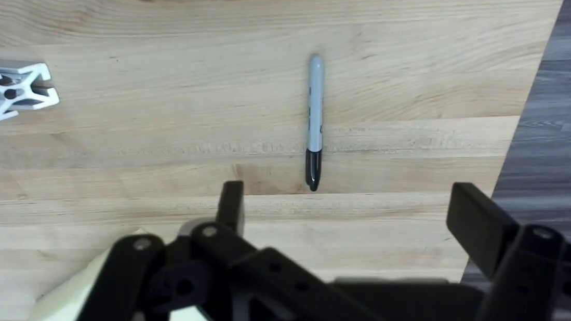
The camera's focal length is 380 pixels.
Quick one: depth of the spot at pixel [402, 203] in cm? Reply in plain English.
Looks like 39cm.

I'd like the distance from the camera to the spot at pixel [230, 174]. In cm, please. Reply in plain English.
That's 37cm.

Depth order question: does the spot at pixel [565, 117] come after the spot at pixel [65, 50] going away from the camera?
Yes.

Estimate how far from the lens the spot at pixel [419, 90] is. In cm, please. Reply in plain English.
Estimated at 31cm.

